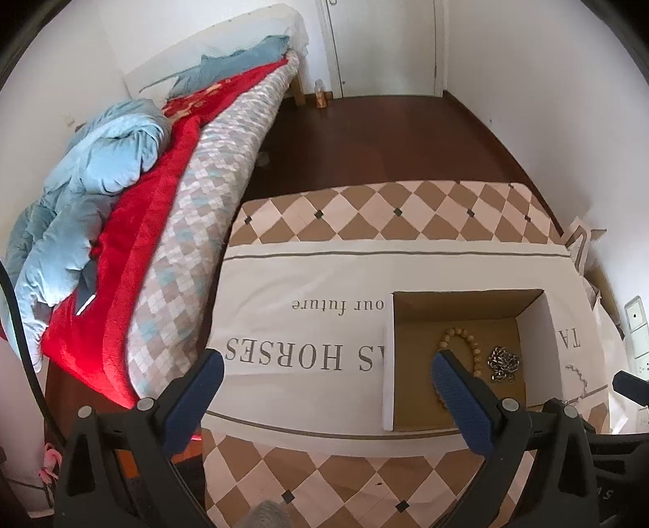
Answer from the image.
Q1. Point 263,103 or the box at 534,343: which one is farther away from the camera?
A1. point 263,103

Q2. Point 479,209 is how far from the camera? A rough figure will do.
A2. ~14 in

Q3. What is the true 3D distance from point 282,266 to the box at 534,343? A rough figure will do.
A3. ~13 in

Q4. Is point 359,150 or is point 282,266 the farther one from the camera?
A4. point 359,150

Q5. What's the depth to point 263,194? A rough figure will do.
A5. ~46 in

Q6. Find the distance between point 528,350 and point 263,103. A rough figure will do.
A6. ~40 in

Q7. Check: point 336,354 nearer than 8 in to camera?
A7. no

